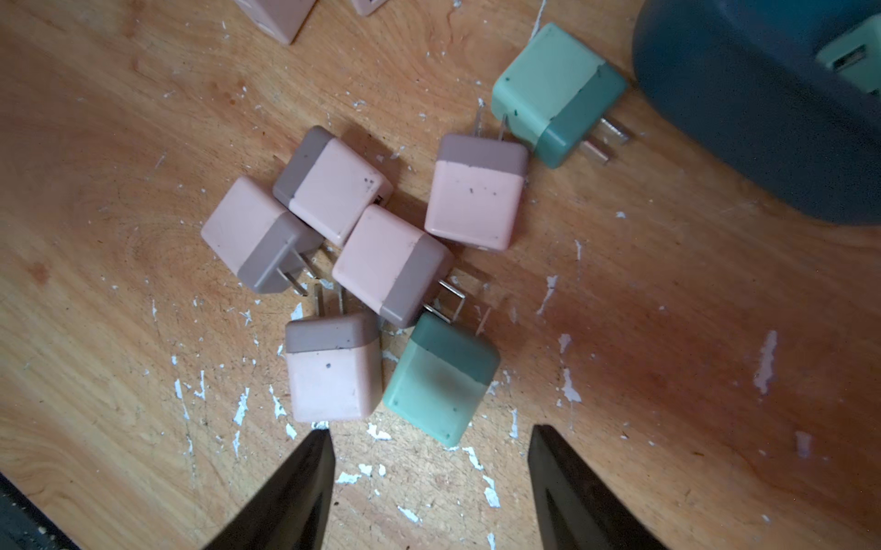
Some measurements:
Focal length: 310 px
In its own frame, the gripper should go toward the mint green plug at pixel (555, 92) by 5.6 cm right and 9.2 cm up.
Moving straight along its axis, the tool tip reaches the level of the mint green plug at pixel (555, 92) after 9.7 cm.
